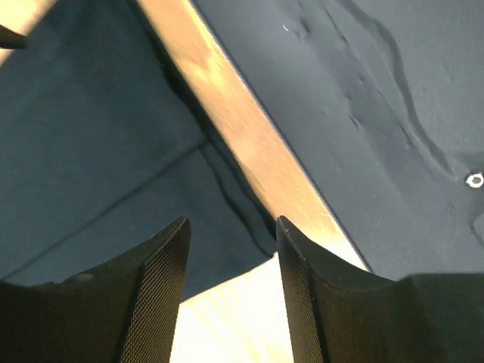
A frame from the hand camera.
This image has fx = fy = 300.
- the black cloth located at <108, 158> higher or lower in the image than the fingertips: Higher
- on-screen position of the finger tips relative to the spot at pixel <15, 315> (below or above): Above
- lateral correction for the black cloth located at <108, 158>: Left
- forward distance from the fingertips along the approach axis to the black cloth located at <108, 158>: 3.2 inches
